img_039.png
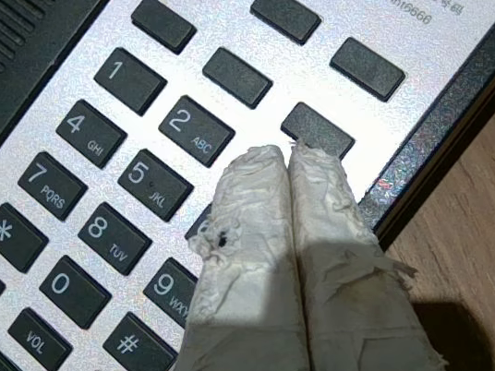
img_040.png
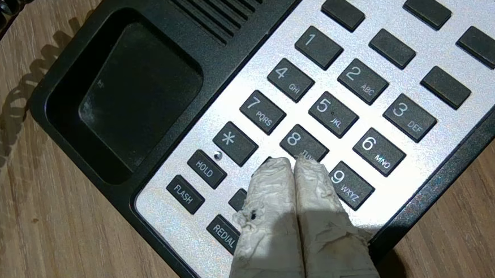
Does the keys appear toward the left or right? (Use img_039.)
left
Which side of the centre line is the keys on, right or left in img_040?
right
